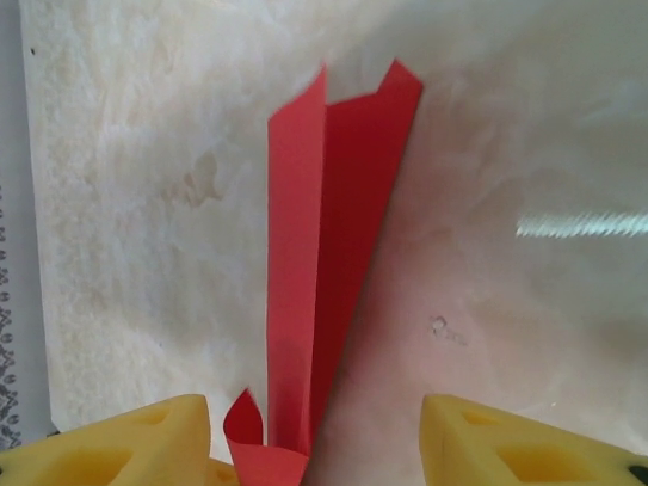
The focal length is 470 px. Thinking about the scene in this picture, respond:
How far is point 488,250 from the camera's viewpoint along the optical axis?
0.13 m

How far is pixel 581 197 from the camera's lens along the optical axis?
0.365 ft

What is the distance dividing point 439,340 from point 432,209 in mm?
40

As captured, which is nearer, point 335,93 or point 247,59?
point 335,93

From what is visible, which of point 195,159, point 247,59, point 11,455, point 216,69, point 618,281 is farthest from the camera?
point 195,159

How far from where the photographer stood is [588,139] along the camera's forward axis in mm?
109

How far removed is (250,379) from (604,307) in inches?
6.44

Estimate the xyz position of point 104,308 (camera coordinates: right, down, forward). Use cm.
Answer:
(-19.2, 5.7, 40.4)

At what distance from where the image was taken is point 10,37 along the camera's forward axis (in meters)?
0.63

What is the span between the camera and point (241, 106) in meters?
0.22

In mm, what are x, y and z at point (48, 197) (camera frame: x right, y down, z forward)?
(-326, -54, 543)

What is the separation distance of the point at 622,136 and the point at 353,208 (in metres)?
0.08

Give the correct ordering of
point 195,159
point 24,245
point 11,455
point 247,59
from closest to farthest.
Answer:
point 11,455
point 247,59
point 195,159
point 24,245

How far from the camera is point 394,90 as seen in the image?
0.483 feet

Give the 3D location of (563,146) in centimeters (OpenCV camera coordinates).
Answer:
(5.8, -2.3, 11.3)

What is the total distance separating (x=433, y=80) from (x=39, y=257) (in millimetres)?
620

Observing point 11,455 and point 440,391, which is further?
point 440,391

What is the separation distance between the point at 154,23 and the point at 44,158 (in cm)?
34.6

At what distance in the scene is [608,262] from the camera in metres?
0.11

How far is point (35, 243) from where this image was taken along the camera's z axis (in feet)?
2.12

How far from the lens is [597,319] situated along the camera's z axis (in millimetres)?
110

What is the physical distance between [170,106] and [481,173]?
208 millimetres

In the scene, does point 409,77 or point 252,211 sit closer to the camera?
point 409,77
